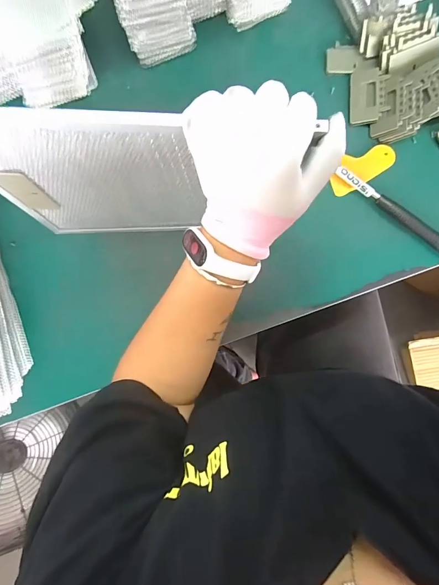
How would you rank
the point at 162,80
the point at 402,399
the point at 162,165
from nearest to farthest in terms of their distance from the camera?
the point at 402,399
the point at 162,165
the point at 162,80

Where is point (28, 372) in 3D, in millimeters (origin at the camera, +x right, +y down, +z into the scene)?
(-271, 113, 480)

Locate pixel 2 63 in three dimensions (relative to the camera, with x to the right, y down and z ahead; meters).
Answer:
(-0.286, -0.301, 0.446)

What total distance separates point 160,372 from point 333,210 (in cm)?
35.7

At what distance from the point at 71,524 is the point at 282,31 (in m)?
0.684

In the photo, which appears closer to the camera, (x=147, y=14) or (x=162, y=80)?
(x=147, y=14)

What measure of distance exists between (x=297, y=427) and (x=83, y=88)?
0.572 meters

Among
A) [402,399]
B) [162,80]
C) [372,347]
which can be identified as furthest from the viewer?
[372,347]

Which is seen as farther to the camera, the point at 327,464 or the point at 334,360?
the point at 334,360

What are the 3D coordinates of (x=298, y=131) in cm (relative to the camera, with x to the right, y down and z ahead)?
(5.6, -11.5, 24.1)

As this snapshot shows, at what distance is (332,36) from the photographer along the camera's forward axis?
1.769 feet

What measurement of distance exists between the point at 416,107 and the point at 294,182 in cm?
37.3

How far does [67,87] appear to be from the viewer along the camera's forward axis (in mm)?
513

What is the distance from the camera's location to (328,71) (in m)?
0.533

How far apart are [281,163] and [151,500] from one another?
26.3 centimetres

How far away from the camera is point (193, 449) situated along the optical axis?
0.280 m

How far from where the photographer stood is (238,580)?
188 mm

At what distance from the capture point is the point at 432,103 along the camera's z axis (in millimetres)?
481

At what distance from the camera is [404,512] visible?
199mm

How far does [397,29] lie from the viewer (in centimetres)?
49.2

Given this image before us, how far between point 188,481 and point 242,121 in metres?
0.265

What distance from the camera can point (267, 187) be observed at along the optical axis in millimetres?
260
